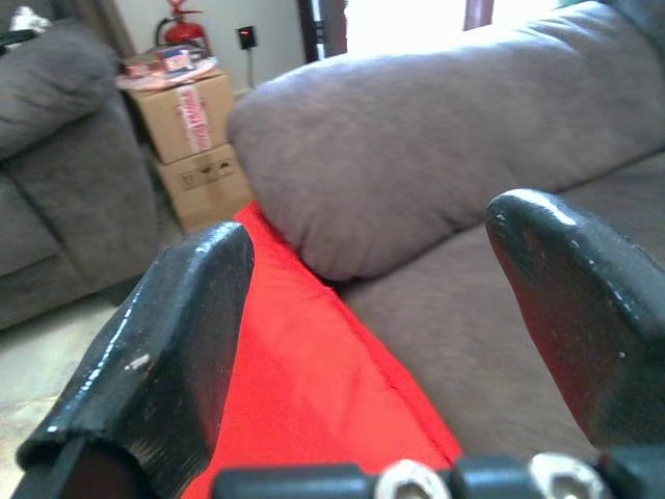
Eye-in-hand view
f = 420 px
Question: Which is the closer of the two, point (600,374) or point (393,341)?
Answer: Point (600,374)

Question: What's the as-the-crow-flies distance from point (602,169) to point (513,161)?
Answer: Approx. 14 cm

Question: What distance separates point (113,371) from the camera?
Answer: Approx. 6 cm

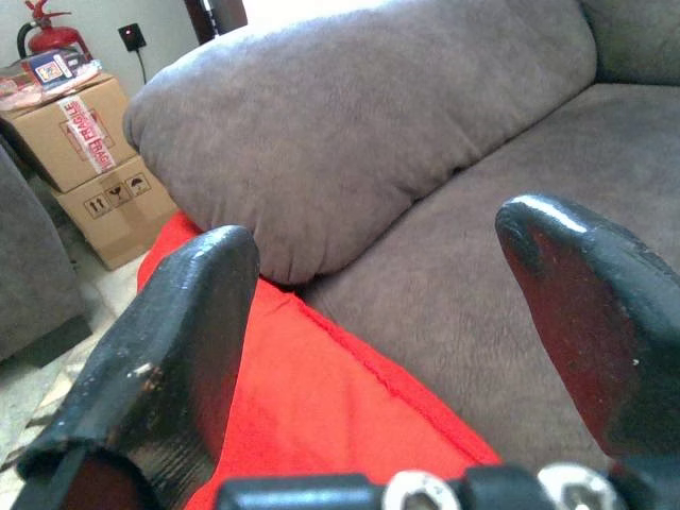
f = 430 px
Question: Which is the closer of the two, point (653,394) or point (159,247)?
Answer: Point (653,394)

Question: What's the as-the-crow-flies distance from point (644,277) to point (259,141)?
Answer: Approx. 31 cm

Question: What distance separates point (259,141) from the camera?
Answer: Approx. 34 cm

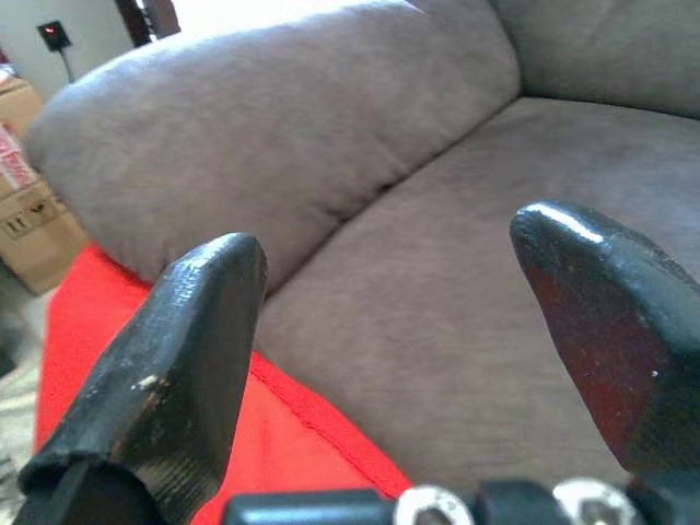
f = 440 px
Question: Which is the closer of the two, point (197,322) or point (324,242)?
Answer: Point (197,322)

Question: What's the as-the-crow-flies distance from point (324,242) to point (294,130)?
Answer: Approx. 10 cm

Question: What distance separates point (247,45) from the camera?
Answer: Approx. 41 cm

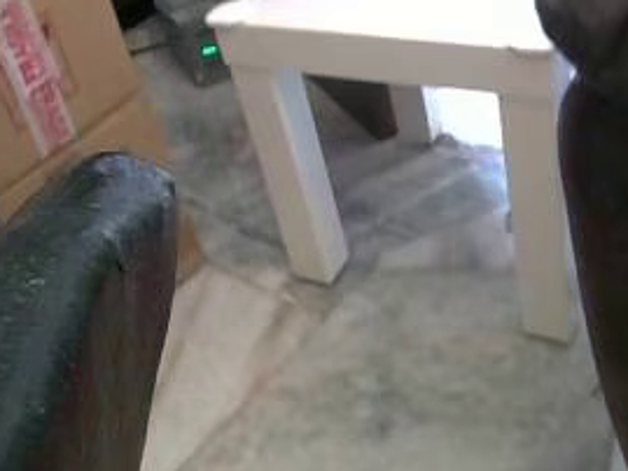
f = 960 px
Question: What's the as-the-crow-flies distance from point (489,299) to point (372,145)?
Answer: Approx. 33 cm

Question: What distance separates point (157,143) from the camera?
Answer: Approx. 106 cm

